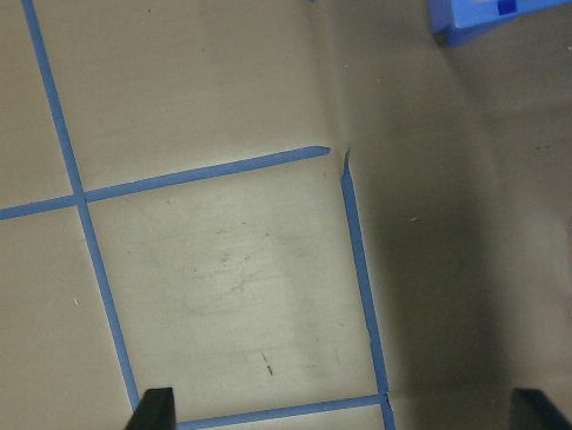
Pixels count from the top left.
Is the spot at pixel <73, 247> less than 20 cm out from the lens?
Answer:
no
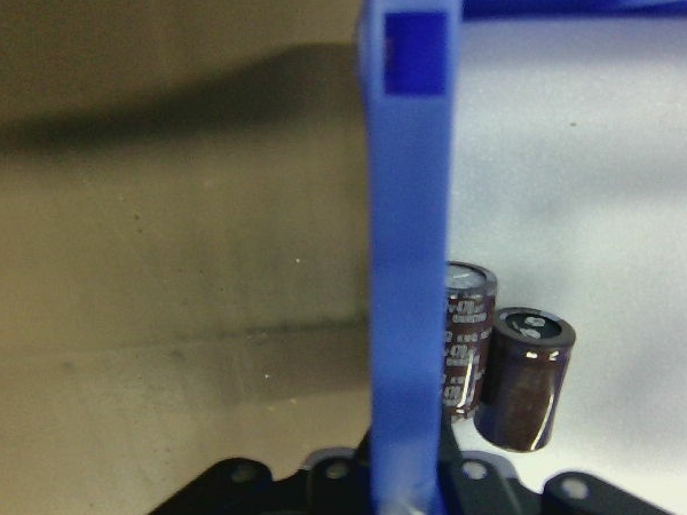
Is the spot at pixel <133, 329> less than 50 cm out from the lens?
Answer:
yes
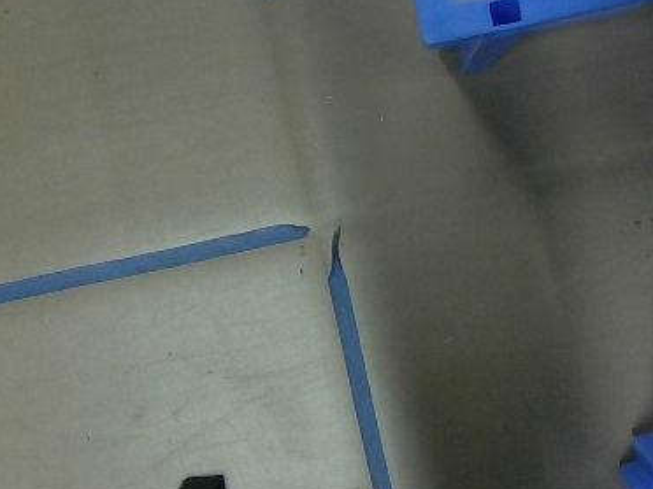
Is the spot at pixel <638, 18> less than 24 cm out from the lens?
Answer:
no
